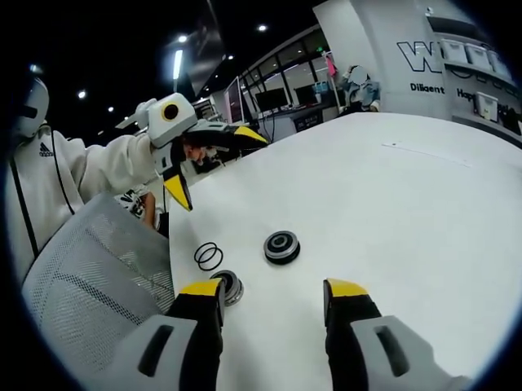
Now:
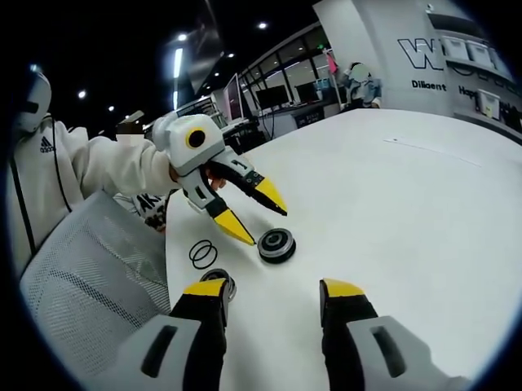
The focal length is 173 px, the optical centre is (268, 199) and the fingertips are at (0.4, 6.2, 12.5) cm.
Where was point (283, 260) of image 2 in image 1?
[288, 261]
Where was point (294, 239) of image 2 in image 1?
[298, 241]
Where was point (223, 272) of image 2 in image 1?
[231, 274]
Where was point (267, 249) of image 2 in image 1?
[273, 251]
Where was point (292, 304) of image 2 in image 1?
[295, 305]
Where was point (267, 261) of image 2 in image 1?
[272, 263]
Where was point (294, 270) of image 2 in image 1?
[298, 271]
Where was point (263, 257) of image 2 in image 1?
[269, 258]
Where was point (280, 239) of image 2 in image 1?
[285, 241]
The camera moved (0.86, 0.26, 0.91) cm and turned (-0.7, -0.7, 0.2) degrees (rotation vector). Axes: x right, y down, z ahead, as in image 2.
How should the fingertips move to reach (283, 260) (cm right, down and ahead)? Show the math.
Match in image 1: (288, 261)
Lens distortion: small
Corrected for the turn = (288, 261) rotated by (0.7, 0.7, -0.2) degrees = (290, 259)
Parallax in x = 290 − 283 = 7 px, too small to triangulate
Depth ≈ 18.1 cm
Right of the camera ≈ 1.6 cm
Down from the camera ≈ 6.7 cm
From the fingertips = (right, down, depth) − fingertips = (1.6, 6.7, 18.1) − (0.4, 6.2, 12.5) = (1.2, 0.5, 5.6) cm
Between the fingers? no
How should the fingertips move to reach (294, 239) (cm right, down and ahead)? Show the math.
Match in image 1: (298, 241)
Lens distortion: small
Corrected for the turn = (298, 241) rotated by (0.7, 0.7, -0.2) degrees = (300, 239)
Parallax in x = 300 − 294 = 6 px, too small to triangulate
Depth ≈ 19.2 cm
Right of the camera = (x − centre x) × depth / focal length = (294 − 268) × 19.2 / 173 = 2.9 cm
Down from the camera = (y − centre y) × depth / focal length = (239 − 199) × 19.2 / 173 = 4.4 cm
From the fingertips = (right, down, depth) − fingertips = (2.9, 4.4, 19.2) − (0.4, 6.2, 12.5) = (2.5, -1.8, 6.7) cm
Between the fingers? no
